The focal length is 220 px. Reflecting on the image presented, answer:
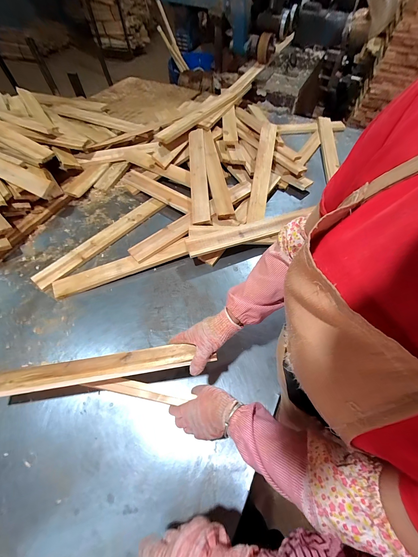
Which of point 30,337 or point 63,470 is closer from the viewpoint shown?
point 63,470

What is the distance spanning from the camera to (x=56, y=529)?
1.253ft

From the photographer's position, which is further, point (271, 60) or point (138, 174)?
point (271, 60)

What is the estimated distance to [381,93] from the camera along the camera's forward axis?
130.0cm

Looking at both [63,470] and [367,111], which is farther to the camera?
[367,111]

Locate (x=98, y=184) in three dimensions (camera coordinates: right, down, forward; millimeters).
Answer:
(-410, -346, 915)

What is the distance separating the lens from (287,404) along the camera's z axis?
1.435ft

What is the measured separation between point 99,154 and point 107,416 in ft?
3.078

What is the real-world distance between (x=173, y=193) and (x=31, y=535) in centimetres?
90.9

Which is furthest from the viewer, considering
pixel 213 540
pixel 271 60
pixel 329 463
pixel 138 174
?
pixel 271 60

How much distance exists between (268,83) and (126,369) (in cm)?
129.9

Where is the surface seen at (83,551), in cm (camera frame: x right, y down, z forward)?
(-22.0, 48.4, 36.6)

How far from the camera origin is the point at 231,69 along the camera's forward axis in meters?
1.153

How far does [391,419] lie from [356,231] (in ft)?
0.515

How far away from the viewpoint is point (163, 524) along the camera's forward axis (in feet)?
1.264

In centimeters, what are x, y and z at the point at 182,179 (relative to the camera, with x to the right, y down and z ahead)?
(-9.3, -36.5, 89.4)

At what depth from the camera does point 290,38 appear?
1.194 metres

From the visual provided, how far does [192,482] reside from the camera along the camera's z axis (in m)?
0.426

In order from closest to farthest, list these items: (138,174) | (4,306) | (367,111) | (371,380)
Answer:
(371,380) < (4,306) < (138,174) < (367,111)

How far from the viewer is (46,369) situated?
1.597ft

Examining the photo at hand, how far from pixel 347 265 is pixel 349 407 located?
12.6 cm

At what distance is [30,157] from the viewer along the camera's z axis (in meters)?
0.840

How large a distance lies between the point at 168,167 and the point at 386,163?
80.8 centimetres
